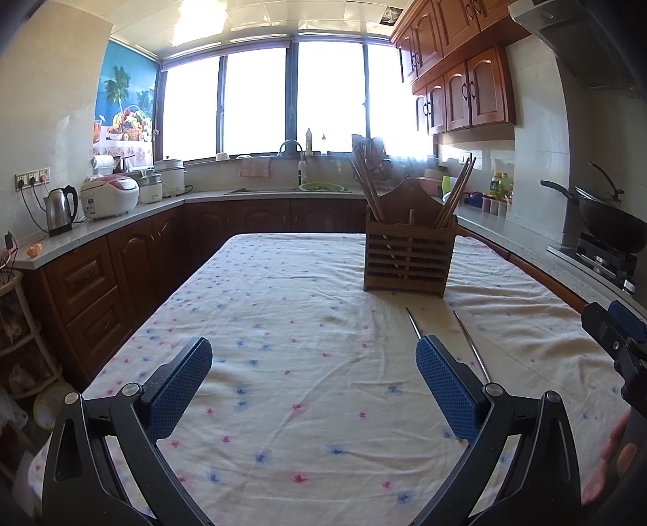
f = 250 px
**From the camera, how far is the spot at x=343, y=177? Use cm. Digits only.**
187.8

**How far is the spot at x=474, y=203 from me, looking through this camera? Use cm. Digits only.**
126.7

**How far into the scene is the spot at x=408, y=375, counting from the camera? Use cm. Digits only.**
22.7

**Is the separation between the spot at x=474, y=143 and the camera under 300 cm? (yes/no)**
Yes.

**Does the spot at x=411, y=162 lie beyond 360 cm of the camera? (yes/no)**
No.

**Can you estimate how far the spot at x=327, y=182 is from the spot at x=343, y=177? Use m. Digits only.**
0.130

